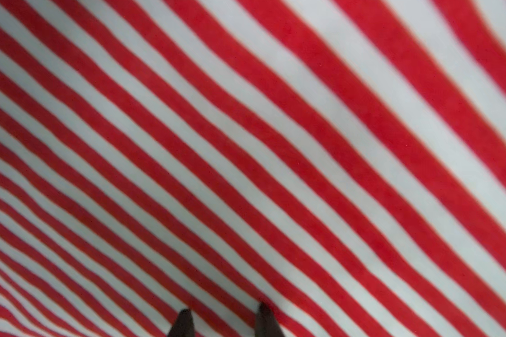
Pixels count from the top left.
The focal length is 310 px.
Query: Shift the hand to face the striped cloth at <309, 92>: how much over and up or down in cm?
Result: Right by 2.0cm, up by 6.8cm.
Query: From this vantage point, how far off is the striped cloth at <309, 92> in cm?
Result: Roughly 6.8cm.
